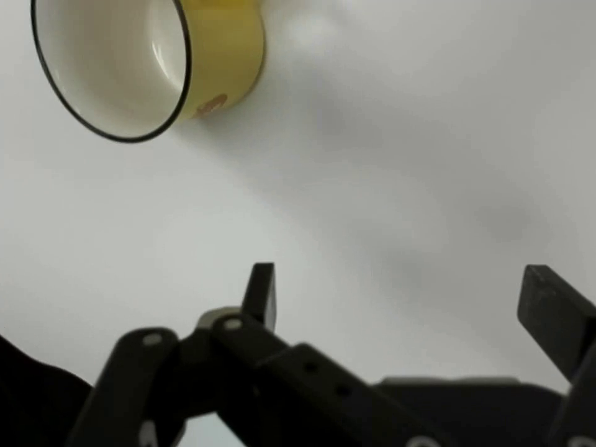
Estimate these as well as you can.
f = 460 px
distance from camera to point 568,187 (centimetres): 24.2
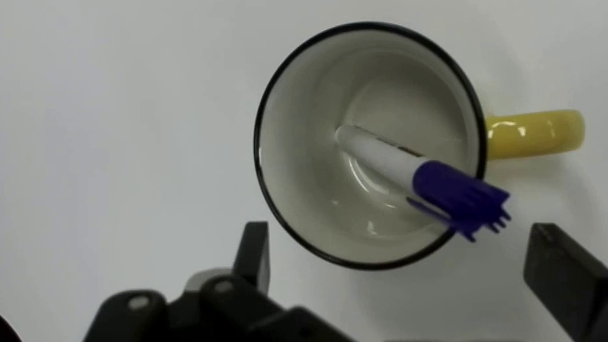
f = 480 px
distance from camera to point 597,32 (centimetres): 22.2
